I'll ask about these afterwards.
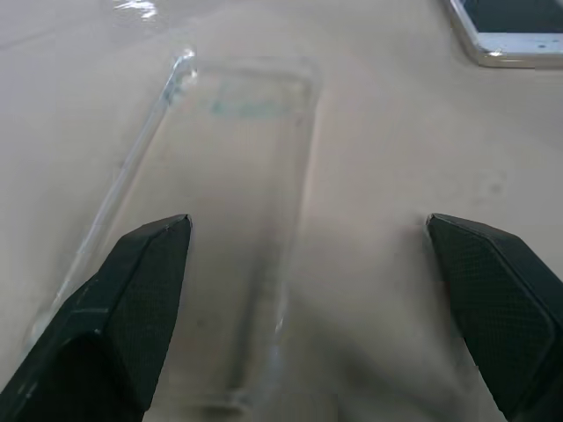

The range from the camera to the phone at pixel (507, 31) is 16 cm.
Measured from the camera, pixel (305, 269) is 10 cm away.
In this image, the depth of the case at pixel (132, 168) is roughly 12 cm.
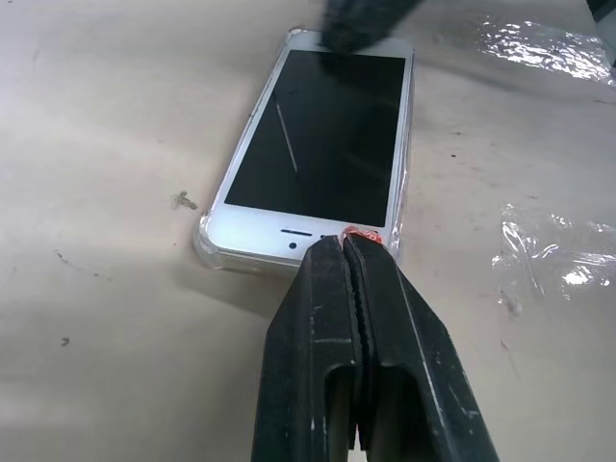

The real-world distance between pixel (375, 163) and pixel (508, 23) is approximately 14 cm.
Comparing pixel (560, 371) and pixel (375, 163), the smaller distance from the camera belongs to pixel (560, 371).
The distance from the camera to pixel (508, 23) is 21 cm.
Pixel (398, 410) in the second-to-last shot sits 8 cm from the camera.
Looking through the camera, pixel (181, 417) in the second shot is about 9 cm away.
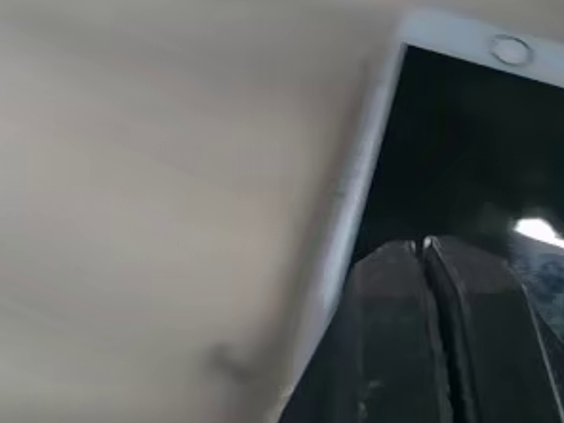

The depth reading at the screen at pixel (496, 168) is 16 cm.
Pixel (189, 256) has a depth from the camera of 14 cm.
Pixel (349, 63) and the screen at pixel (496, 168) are 5 cm apart.
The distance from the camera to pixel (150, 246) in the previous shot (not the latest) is 11 cm.
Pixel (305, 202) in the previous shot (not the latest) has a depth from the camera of 12 cm.
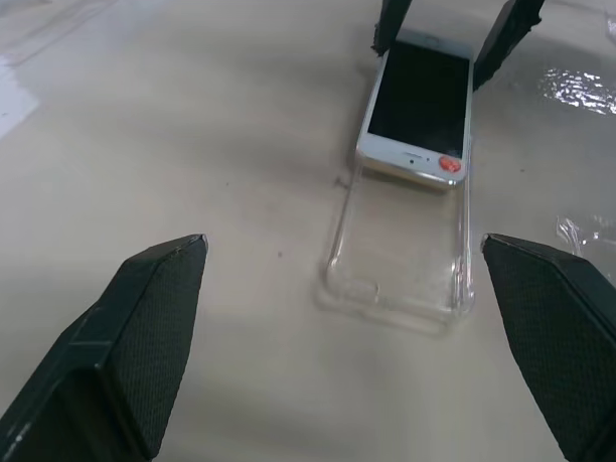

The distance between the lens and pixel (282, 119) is 22 cm.
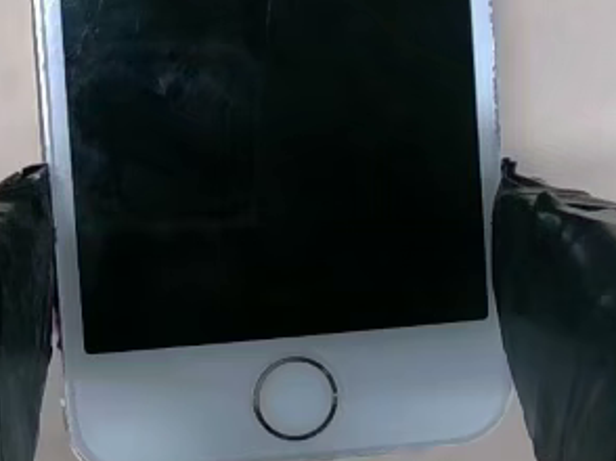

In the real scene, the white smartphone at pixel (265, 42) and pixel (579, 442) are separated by 5 cm, point to point.
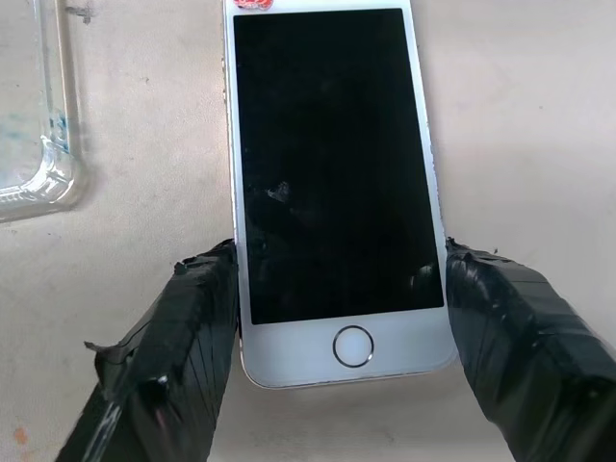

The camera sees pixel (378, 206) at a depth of 10 cm.
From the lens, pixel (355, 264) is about 10 cm away.
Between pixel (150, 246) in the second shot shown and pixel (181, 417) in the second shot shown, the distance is 5 cm.
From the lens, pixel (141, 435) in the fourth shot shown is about 6 cm away.
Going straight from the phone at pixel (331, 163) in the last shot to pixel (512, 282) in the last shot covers 5 cm.
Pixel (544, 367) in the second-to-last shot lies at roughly 9 cm from the camera.
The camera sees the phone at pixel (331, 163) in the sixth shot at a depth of 10 cm.
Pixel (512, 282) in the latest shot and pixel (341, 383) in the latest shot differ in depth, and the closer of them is pixel (512, 282) in the latest shot.
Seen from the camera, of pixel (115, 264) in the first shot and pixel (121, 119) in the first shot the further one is pixel (121, 119) in the first shot.
